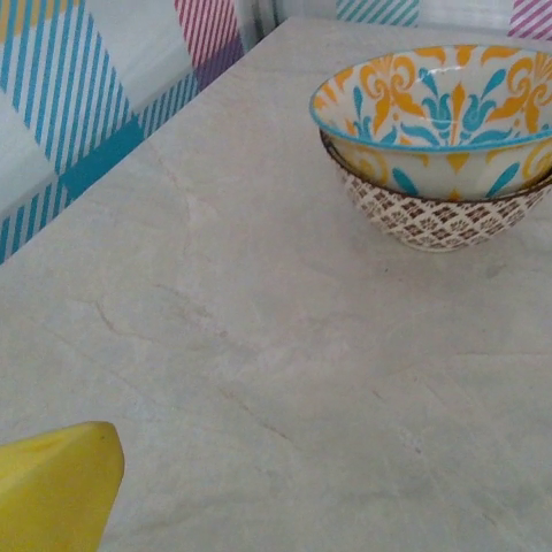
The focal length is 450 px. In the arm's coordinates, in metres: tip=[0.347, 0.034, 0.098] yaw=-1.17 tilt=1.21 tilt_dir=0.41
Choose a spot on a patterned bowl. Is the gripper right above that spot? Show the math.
Patterned bowl: at (470, 121)
Spot straight below the gripper: (352, 545)
Offset right in the picture ≈ 0.067 m
Offset up in the picture ≈ 0.190 m
Picture right, in the arm's axes = (cos(yaw), sin(yaw)) = (cos(-1.17), sin(-1.17)) = (0.390, -0.921)
Picture up, in the arm's axes = (-sin(yaw), cos(yaw)) = (0.921, 0.390)
Move = offset right · picture right + offset up · picture up = 0.067 · (0.390, -0.921) + 0.190 · (0.921, 0.390) = (0.201, 0.012) m
New position = tip + move = (0.347, 0.034) + (0.201, 0.012) = (0.548, 0.046) m
Length of the move = √(0.201² + 0.012²) = 0.201 m
Lined up (within 0.02 m)? 0.201 ≥ 0.02, so no
